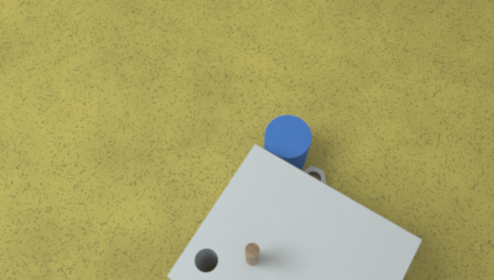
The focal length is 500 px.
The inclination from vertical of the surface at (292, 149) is 90°.
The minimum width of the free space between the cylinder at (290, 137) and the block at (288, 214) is 0.9 centimetres.
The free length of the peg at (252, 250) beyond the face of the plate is 3.3 centimetres.
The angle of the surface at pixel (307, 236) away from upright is 90°.
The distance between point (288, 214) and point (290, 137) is 7.3 centimetres.
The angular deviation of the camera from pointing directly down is 23°.
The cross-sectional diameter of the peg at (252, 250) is 0.9 centimetres.
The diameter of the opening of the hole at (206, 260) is 1.6 centimetres.
